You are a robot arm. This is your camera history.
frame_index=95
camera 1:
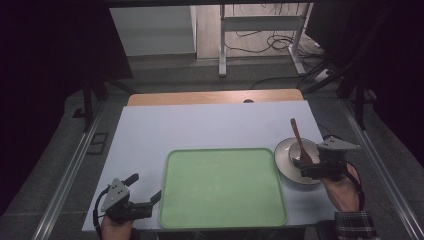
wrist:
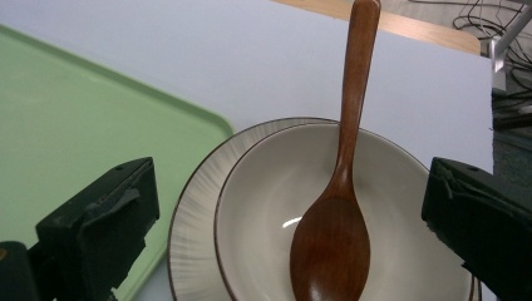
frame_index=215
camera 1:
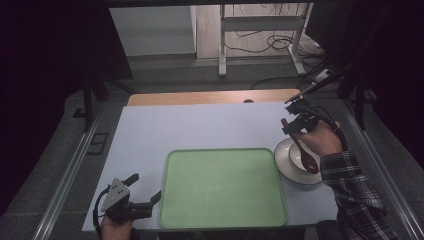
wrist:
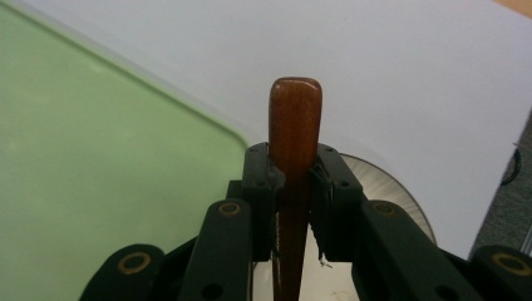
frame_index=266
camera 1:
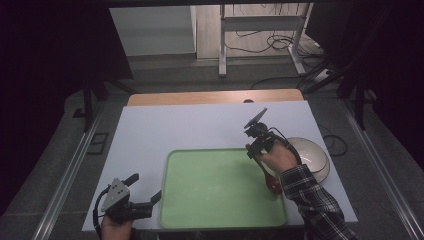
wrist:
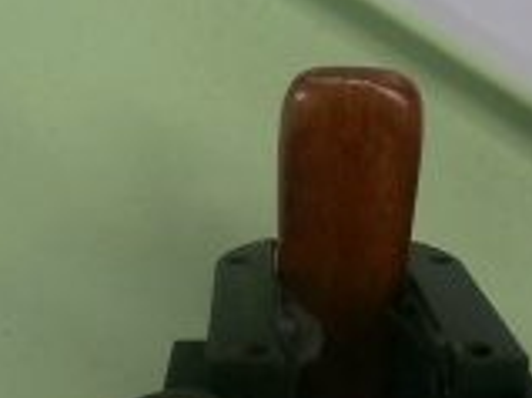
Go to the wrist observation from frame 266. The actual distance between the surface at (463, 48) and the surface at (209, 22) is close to 54 millimetres.
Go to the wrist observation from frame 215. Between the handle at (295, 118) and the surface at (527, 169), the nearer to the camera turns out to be the handle at (295, 118).
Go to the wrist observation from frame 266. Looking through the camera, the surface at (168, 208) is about 160 millimetres away.
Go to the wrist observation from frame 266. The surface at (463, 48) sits 146 millimetres from the camera.
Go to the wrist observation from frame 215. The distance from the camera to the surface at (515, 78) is 262 millimetres.
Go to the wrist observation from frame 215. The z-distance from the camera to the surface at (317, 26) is 266 millimetres.
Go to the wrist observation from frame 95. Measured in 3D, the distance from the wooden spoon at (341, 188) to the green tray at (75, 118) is 243 millimetres.
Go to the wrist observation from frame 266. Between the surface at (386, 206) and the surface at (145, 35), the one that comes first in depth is the surface at (386, 206).
